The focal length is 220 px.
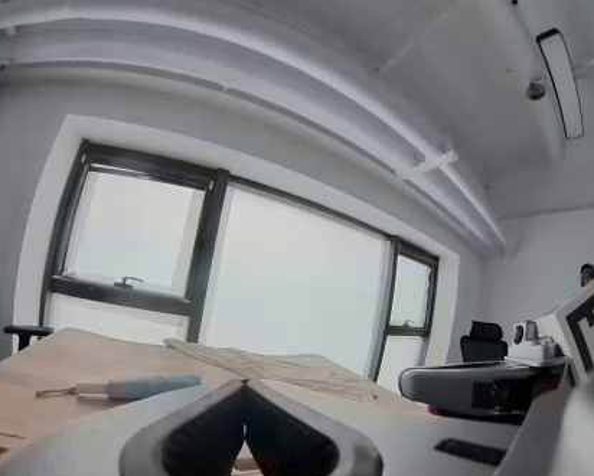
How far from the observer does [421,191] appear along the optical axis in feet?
6.07

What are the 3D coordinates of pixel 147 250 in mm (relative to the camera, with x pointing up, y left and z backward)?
(-51, 904, -1128)

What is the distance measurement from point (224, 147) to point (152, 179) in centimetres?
50.6

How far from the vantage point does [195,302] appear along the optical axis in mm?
1140

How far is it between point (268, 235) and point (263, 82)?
0.96 metres

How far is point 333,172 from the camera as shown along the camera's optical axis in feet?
4.94

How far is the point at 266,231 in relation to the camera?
1.57 meters

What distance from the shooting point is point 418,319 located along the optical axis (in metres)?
2.47

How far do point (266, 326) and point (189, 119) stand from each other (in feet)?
4.63

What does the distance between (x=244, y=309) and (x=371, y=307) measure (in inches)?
50.20

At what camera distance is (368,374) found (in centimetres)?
191.6

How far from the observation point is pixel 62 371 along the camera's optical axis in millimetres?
301

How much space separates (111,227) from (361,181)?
1727mm

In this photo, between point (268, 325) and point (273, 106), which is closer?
point (273, 106)

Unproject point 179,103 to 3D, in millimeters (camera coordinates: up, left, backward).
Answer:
(783, 601, -1024)

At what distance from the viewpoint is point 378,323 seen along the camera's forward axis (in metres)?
2.05

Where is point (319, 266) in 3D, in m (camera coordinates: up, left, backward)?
(-0.223, -0.183, -1.779)

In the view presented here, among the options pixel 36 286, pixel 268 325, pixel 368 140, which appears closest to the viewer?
pixel 36 286

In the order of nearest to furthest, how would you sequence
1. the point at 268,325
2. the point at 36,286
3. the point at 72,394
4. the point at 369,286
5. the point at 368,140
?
the point at 72,394 → the point at 36,286 → the point at 368,140 → the point at 268,325 → the point at 369,286

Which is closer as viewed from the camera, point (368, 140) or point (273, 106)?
point (273, 106)

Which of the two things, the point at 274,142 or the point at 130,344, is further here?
the point at 274,142

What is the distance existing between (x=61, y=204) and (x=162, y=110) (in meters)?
0.80

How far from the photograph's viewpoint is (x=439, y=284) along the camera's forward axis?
2578 mm
